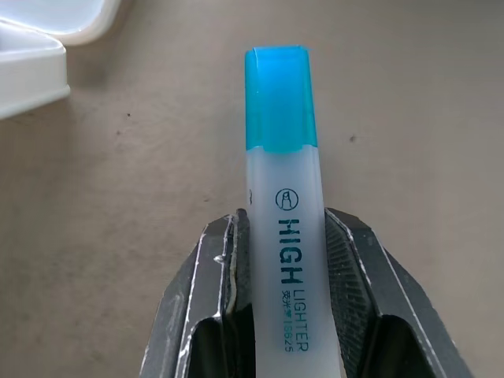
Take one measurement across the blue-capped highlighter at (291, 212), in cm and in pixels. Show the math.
Physical size ~ 2.2 cm
Opposite edges: (249, 215), (323, 211)
Apparent size = sqrt((323 - 249)**2 + (215 - 211)**2) = 74 px
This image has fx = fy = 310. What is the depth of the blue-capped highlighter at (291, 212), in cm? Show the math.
Depth = focal length * physical size / apparent size = 310 * 2.2 / 74 = 9.2 cm
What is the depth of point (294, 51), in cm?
10.2
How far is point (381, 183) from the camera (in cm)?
11.8
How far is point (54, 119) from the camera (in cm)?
11.6
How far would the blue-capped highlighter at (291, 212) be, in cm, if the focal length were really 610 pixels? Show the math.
Depth = focal length * physical size / apparent size = 610 * 2.2 / 74 = 18.1 cm
